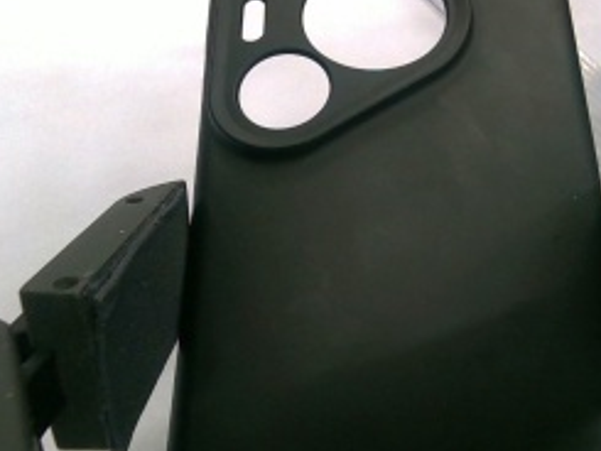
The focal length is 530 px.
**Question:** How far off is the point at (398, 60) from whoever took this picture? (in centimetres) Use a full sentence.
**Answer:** Relative to the camera, the point at (398, 60) sits at a depth of 27.6 centimetres.

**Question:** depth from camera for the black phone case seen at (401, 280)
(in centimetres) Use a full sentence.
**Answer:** The estimated depth of the black phone case seen at (401, 280) from the camera is 9.0 centimetres.

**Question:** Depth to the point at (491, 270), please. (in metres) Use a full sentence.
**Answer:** The z-distance from the camera to the point at (491, 270) is 0.087 metres.

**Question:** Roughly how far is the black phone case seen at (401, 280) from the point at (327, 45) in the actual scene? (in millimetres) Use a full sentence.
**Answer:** Between the black phone case seen at (401, 280) and the point at (327, 45), the distance is 203 millimetres.

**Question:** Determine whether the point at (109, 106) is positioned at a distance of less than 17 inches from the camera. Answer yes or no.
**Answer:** yes

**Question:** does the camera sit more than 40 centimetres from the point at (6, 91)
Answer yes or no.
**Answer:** no

